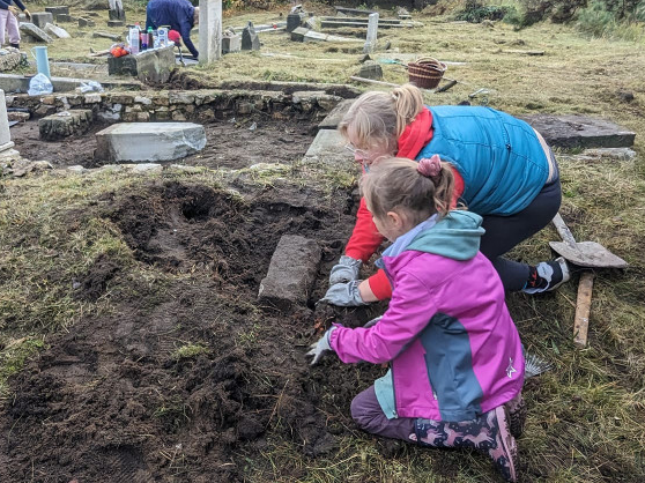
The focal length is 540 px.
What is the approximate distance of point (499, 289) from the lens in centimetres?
222

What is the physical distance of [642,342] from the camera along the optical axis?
3058 millimetres

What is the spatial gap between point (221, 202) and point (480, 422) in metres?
2.62

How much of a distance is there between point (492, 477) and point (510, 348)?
51 cm

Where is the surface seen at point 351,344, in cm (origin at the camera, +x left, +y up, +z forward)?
(-11, -42, 224)

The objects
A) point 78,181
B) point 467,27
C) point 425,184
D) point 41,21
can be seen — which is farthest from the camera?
point 467,27

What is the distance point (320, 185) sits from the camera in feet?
15.2

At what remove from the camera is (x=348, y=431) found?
7.67 ft

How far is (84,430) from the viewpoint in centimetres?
211

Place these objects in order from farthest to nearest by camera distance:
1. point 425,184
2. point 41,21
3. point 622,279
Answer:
point 41,21 > point 622,279 > point 425,184

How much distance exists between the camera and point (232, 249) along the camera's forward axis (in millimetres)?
3607

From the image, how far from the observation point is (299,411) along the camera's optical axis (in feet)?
7.76

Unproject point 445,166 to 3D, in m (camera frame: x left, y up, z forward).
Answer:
(-0.47, 0.30, 2.24)

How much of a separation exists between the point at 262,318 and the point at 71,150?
456cm

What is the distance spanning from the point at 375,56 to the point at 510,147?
9571 millimetres

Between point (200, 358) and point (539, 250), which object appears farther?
point (539, 250)

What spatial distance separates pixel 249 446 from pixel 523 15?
19.0 m

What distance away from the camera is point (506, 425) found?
7.45 feet

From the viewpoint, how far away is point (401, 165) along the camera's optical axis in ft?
7.23

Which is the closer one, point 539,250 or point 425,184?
point 425,184

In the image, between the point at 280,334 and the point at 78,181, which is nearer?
the point at 280,334

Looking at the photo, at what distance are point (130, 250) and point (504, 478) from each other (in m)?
2.43

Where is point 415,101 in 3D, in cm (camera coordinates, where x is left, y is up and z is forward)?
(-43, 68, 270)
